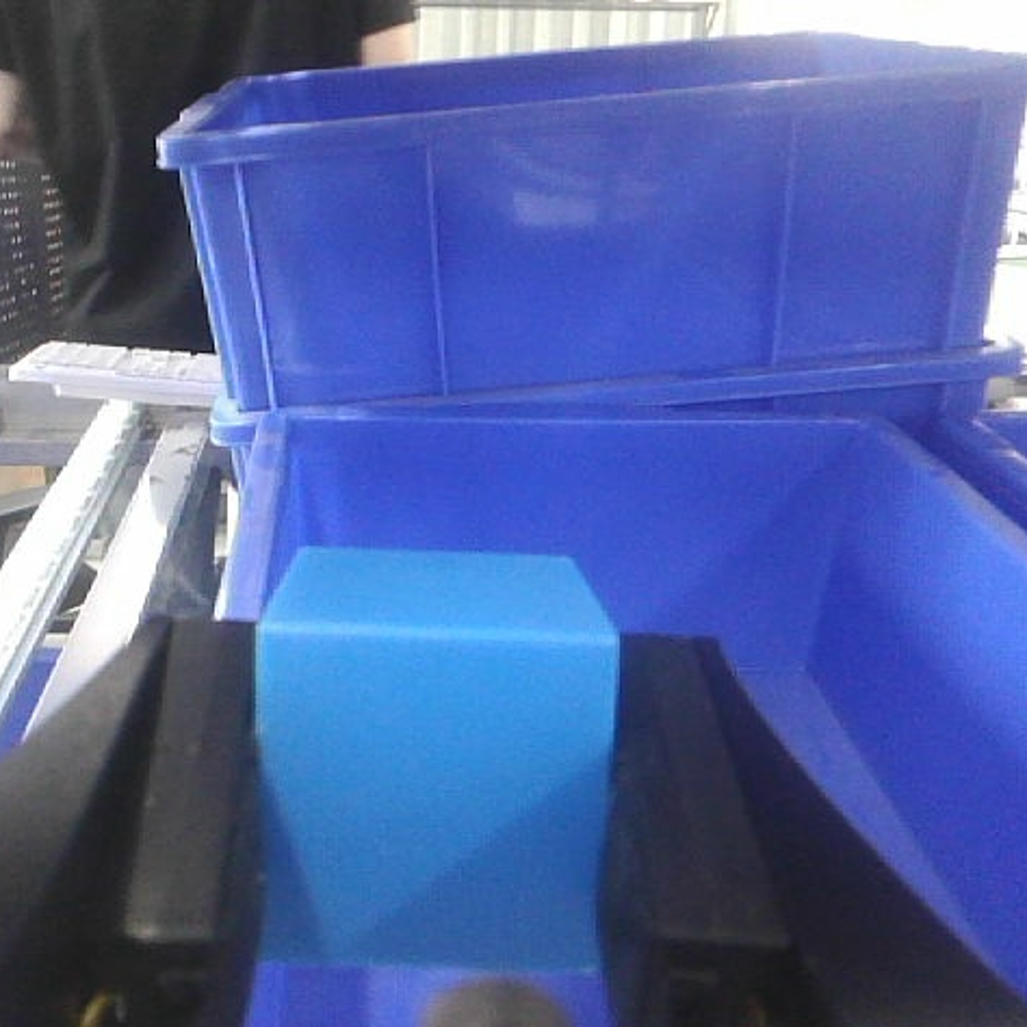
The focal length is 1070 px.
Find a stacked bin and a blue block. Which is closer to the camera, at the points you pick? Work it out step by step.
Stacked bin: pixel (599, 217), depth: about 58.0 cm
Blue block: pixel (434, 746), depth: about 10.5 cm
Compare the depths: 10.5 < 58.0
Answer: blue block
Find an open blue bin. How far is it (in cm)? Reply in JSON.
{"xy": [560, 469], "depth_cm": 60.8}
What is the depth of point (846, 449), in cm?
59.8
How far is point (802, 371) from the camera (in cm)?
60.7
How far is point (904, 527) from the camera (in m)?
0.546
